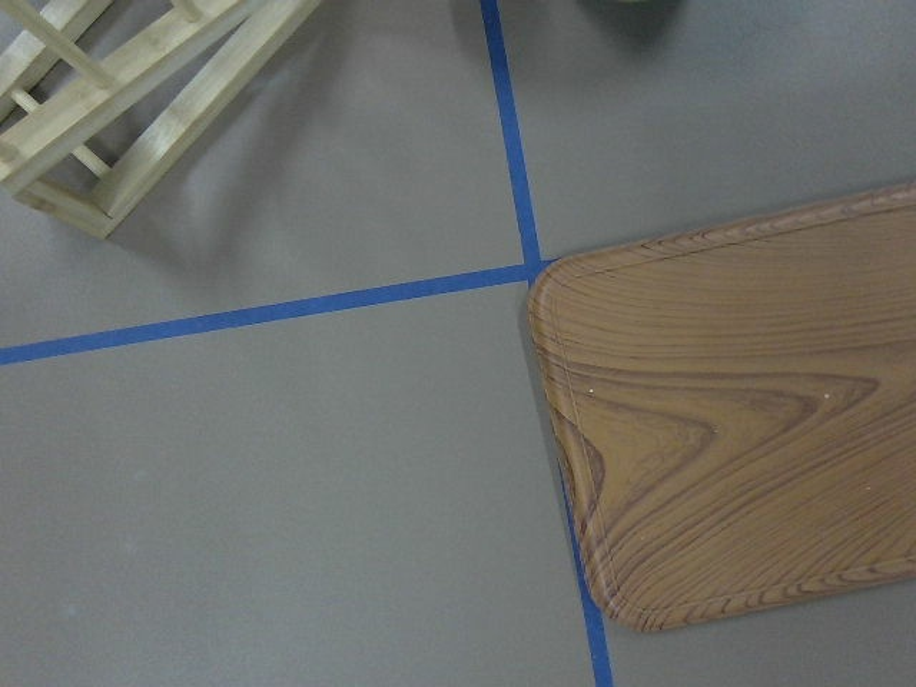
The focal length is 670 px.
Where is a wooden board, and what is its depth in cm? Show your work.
Pixel: (730, 365)
Edges: (717, 228), (797, 601)
Apparent size = √((797 − 717)² + (601 − 228)²) = 381 px
Real size ≈ 21.0 cm
Depth = focal length × real size ÷ apparent size = 670 × 21.0 ÷ 381 = 36.9 cm
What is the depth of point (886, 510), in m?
0.364
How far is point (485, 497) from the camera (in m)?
0.385
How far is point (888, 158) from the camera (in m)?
0.387
